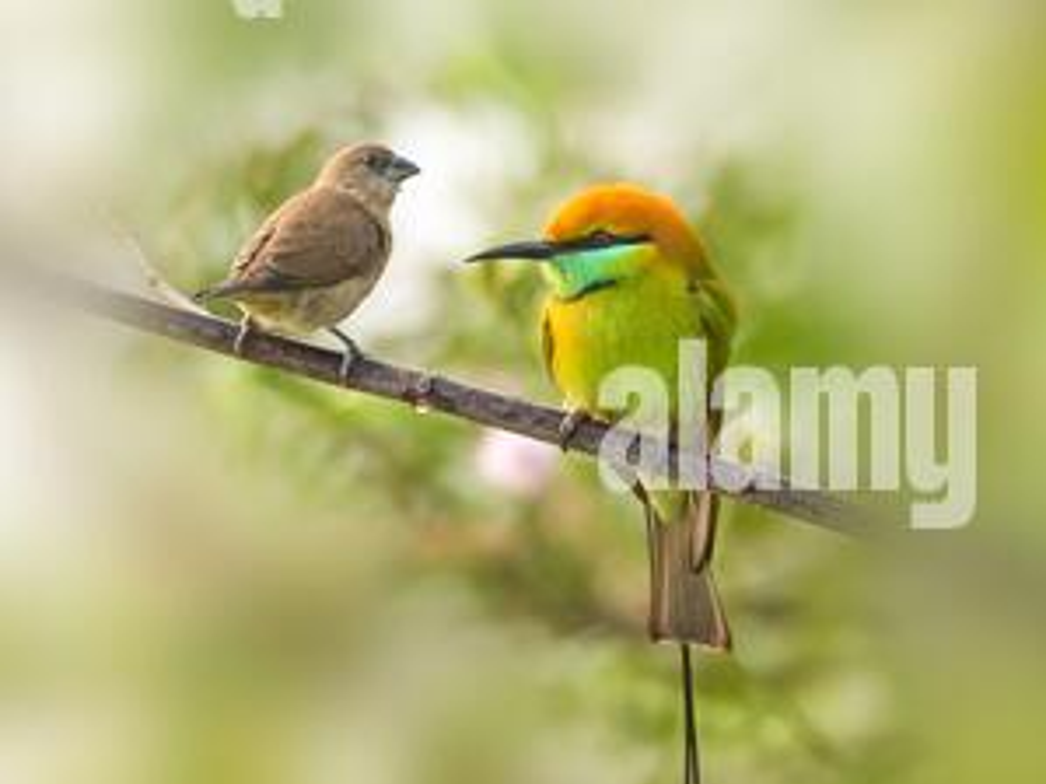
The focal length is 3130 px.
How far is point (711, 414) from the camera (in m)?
1.052
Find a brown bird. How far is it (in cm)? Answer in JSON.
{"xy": [320, 250], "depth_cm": 101.7}
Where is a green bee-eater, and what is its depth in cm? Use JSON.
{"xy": [641, 327], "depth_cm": 106.3}
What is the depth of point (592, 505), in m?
1.077
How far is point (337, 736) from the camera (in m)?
1.063
